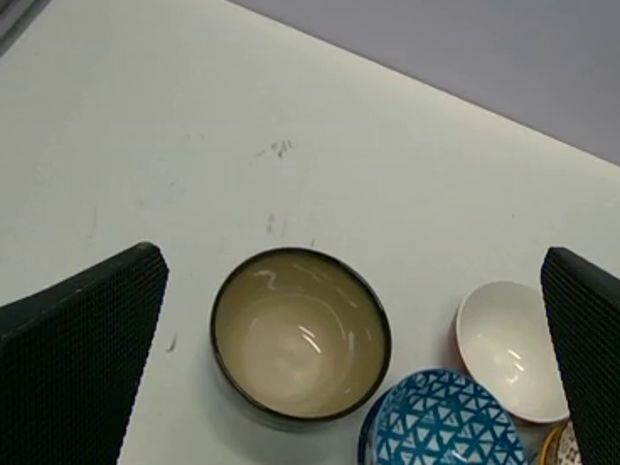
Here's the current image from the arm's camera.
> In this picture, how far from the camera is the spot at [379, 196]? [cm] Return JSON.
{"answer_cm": 61.5}
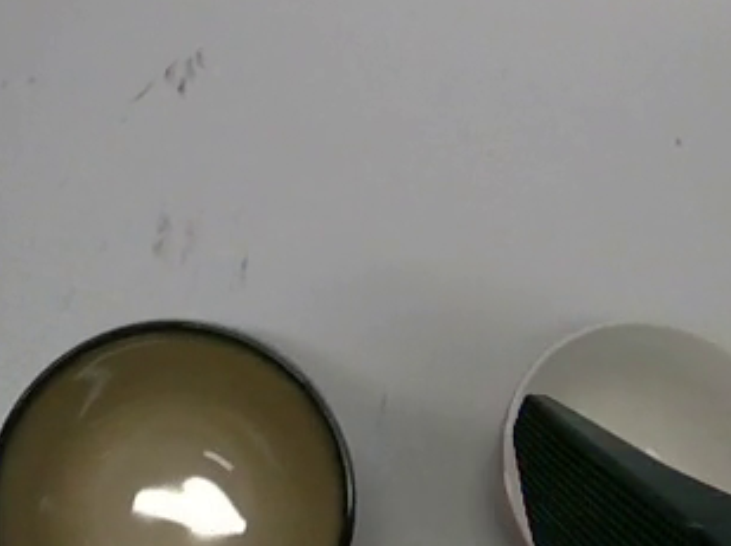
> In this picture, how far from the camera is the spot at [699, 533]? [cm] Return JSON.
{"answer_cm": 9.1}
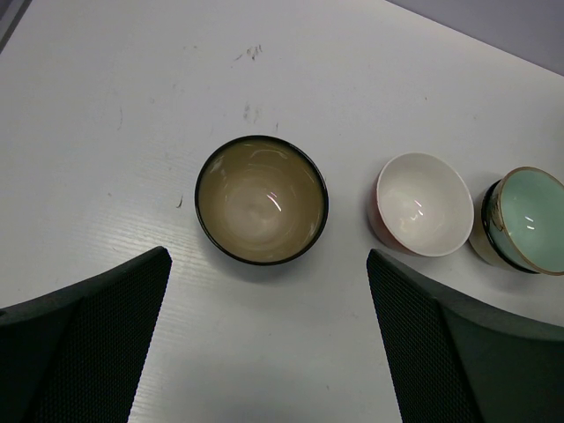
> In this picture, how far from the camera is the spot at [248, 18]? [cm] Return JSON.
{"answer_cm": 44.2}
